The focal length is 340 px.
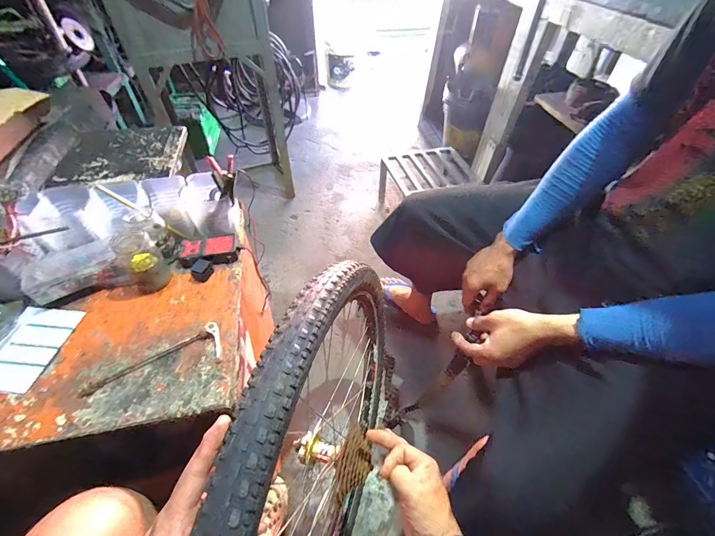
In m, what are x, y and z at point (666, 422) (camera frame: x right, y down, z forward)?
(0.757, 0.378, 0.820)

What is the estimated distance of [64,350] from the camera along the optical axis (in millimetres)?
534

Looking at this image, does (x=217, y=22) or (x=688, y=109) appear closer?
(x=688, y=109)

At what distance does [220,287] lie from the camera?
0.619 metres

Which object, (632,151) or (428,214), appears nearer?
(632,151)

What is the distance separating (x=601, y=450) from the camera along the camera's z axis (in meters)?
0.432

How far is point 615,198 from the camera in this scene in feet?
1.639

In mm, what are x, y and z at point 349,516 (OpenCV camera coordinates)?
(-17, 545, 734)

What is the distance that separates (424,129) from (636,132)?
5.526 feet

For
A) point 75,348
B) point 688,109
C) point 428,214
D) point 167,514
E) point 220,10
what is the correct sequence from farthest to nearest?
point 220,10, point 428,214, point 75,348, point 688,109, point 167,514

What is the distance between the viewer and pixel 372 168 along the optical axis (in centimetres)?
176.6

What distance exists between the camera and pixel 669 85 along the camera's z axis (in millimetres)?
426

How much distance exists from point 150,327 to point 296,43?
1970 mm

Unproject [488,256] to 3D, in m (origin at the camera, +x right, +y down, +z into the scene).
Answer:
(0.245, -0.022, 0.628)

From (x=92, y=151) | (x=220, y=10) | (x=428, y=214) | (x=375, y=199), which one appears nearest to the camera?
(x=428, y=214)

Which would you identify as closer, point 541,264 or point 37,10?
point 541,264

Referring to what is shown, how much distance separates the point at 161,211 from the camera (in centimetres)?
66.8

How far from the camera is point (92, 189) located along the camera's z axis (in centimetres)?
65.7

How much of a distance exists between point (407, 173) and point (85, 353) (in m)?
1.245

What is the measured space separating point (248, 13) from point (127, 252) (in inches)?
35.57

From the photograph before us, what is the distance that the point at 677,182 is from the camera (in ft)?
1.441

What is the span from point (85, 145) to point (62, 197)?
271 mm

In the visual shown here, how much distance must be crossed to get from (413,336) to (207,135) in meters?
1.521
